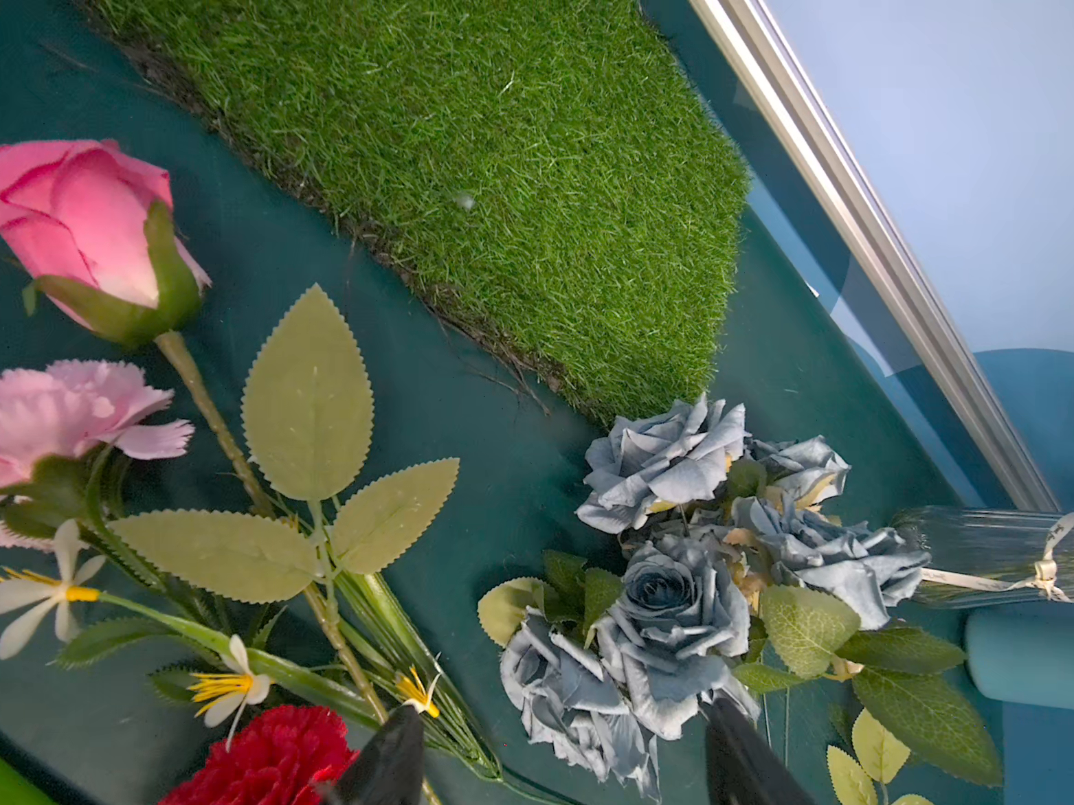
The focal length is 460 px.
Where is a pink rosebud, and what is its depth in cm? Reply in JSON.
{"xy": [76, 221], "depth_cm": 13.3}
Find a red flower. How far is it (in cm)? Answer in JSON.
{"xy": [262, 771], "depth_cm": 14.3}
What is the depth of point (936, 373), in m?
0.464
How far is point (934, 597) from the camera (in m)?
0.458
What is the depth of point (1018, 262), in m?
0.418
